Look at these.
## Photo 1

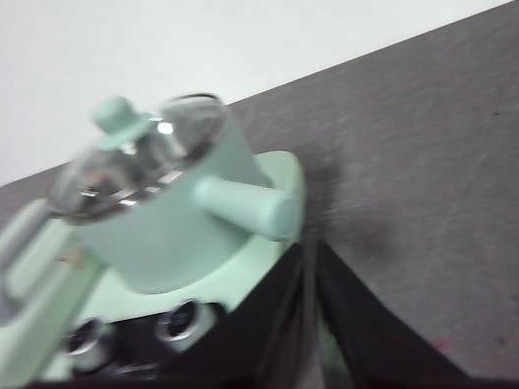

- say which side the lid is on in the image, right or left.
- Left.
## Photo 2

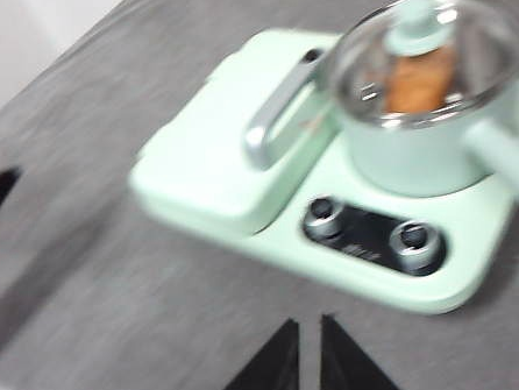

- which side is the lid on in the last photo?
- Right.
